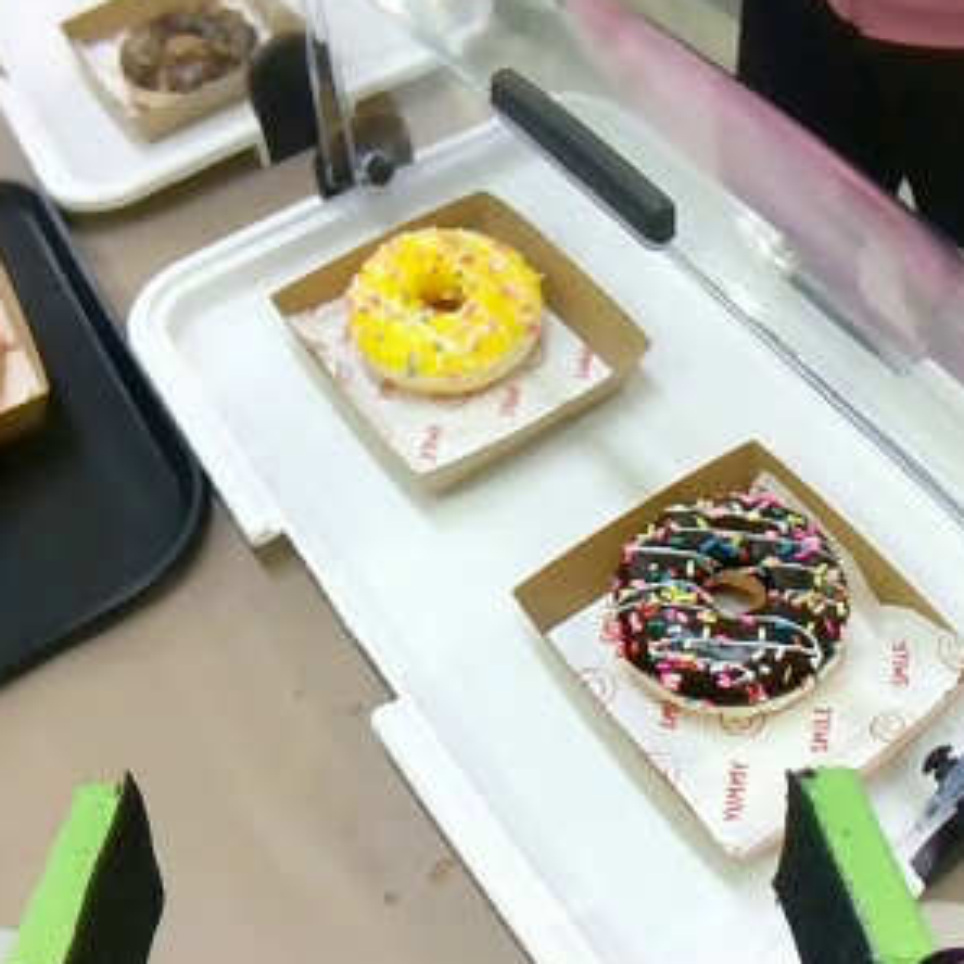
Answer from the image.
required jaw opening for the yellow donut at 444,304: 89 millimeters.
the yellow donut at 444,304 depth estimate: 553 millimeters.
